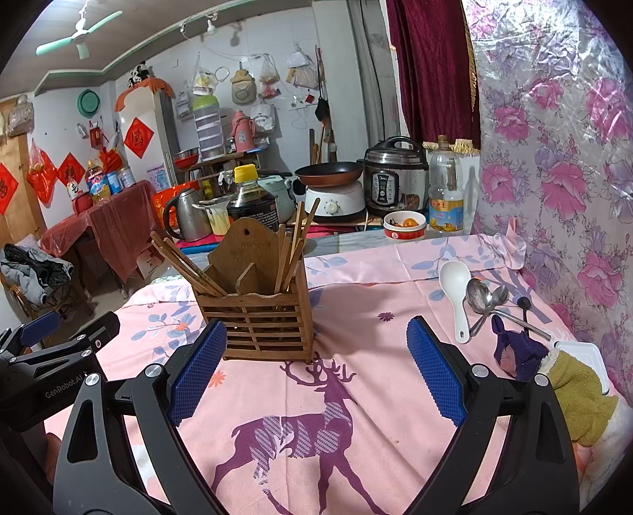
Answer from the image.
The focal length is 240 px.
Who's farther from the camera here, the pink deer-print tablecloth located at (356,317) or the slatted wooden utensil holder located at (259,317)?
[a] the pink deer-print tablecloth [b] the slatted wooden utensil holder
a
From where the camera stands, is the spot at (466,183) or the spot at (275,239) closer?
[a] the spot at (275,239) [b] the spot at (466,183)
a
Need to know how much deeper the spot at (183,206) is than the white ceramic spoon located at (456,293).
[a] 53 centimeters [b] 138 centimeters [c] 85 centimeters
a
What's the 3D distance the spot at (131,164) to the pink deer-print tablecloth located at (356,317)?
[a] 268 centimeters [b] 164 centimeters [c] 437 centimeters
a
Tell me the distance from the viewpoint to the spot at (131,164).
[a] 396 centimeters [b] 186 centimeters
b
Estimate depth: the spot at (392,365).
[a] 28 centimeters [b] 14 centimeters
a
In this picture, how far from the camera is the spot at (118,277)?
[a] 629 centimeters [b] 140 centimeters [c] 297 centimeters [d] 66 centimeters
b
